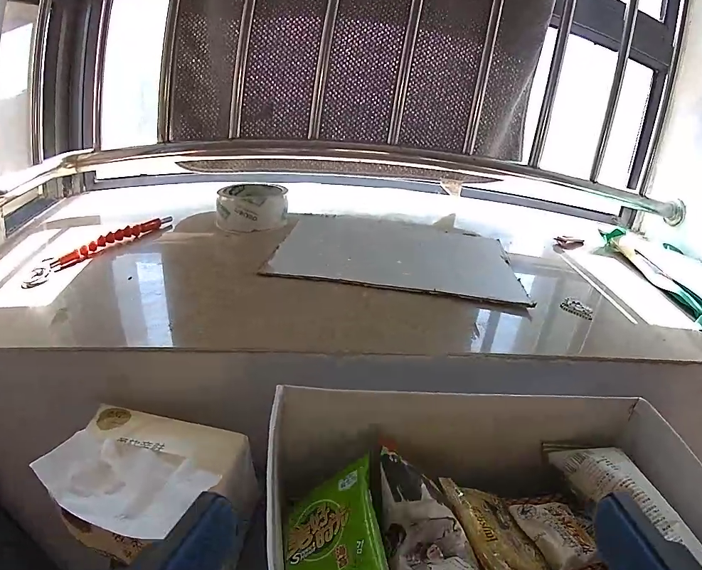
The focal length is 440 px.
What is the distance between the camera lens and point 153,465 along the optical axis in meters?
0.247

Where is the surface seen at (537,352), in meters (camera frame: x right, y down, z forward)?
(0.156, 0.054, 0.342)

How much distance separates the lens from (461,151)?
70.0 centimetres

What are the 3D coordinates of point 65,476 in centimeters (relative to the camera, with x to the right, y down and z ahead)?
(-18.5, 10.6, 21.2)

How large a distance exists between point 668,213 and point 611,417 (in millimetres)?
691

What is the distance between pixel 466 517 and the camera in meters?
0.220

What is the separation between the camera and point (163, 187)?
76.5 cm

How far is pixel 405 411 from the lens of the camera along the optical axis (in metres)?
0.280

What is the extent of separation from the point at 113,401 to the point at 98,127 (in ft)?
1.833

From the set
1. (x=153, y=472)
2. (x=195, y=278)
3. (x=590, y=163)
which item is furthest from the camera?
(x=590, y=163)

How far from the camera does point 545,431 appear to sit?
0.292 metres

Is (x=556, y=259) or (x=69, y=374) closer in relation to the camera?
(x=69, y=374)

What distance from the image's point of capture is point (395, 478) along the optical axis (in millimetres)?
244

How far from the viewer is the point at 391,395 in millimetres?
276

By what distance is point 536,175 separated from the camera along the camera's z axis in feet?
2.320

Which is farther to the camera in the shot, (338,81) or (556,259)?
(338,81)

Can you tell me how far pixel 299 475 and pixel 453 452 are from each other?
118 millimetres

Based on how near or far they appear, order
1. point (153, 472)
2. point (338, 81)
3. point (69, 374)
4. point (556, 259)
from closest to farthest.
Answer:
point (153, 472), point (69, 374), point (556, 259), point (338, 81)

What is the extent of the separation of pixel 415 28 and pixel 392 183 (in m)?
0.302

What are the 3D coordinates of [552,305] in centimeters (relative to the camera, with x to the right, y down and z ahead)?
(21.3, 1.6, 43.0)

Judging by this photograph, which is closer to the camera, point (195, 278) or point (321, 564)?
point (321, 564)

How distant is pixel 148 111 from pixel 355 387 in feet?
2.036

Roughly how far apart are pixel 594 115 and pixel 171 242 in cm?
72.8
